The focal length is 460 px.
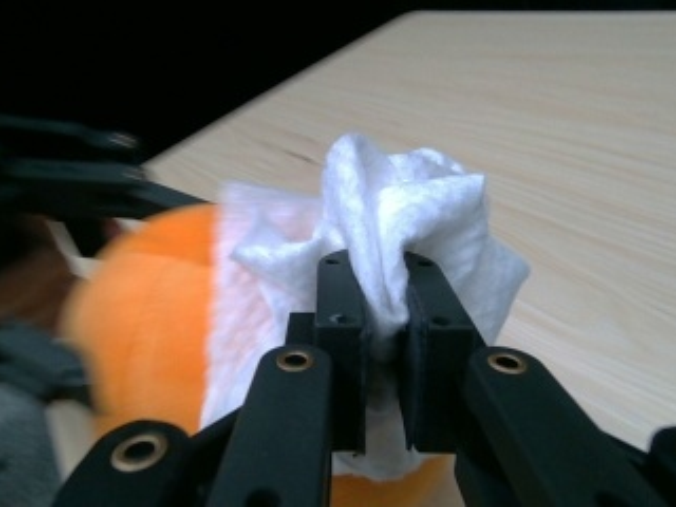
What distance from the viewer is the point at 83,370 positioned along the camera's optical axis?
9.7cm

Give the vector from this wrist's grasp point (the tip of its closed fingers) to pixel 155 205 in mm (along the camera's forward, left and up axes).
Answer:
(45, 70, 25)

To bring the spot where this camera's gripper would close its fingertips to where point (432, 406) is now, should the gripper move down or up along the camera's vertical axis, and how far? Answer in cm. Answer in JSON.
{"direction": "down", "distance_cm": 1.7}

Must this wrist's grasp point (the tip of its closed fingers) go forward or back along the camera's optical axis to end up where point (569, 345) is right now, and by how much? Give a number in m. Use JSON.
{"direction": "forward", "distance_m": 0.097}

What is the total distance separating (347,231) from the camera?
9.8 cm

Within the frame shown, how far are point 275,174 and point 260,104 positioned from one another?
18.0 cm

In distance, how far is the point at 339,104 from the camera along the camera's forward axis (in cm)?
48.1

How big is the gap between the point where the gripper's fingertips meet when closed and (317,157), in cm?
31.1

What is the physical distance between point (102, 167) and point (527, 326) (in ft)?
0.647

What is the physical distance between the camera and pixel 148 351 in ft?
0.328

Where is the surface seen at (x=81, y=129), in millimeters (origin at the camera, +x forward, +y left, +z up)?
(173, 99, 48)

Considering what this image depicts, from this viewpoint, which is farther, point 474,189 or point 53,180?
point 53,180

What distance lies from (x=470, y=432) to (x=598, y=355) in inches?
6.27

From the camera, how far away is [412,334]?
82mm

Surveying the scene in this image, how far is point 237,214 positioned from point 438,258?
58 mm

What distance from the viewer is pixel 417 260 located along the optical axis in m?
0.099

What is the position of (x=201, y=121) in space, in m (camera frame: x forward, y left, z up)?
(0.675, 0.203, 0.196)

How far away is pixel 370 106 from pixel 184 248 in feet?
1.229

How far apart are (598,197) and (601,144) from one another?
58 millimetres

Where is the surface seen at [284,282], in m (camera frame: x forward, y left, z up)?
(0.100, 0.012, -0.006)

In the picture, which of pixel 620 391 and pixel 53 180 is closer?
pixel 53 180

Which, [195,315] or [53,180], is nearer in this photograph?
[195,315]

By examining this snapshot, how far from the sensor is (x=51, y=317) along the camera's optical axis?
18.5 centimetres

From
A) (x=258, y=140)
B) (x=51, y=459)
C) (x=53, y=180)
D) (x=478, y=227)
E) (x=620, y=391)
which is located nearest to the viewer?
(x=478, y=227)

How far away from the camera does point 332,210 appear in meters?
0.107

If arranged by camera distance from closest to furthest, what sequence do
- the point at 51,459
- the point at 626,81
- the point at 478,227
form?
the point at 478,227 < the point at 626,81 < the point at 51,459

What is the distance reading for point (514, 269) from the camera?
13.2 centimetres
